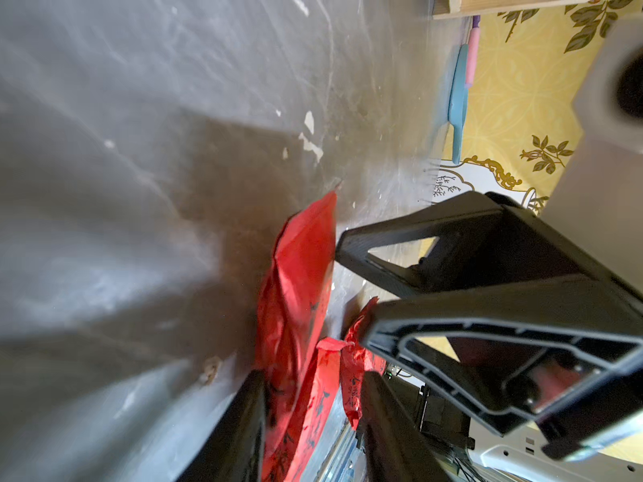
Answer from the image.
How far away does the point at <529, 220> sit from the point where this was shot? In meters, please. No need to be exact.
~0.13 meters

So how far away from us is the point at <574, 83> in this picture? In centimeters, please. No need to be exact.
~58 centimeters

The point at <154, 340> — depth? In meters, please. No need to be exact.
~0.07 meters

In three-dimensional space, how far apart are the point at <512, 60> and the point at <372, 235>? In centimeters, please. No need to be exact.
~76 centimeters

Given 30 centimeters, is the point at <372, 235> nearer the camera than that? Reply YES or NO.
YES

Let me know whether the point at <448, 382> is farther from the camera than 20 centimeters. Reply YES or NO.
NO

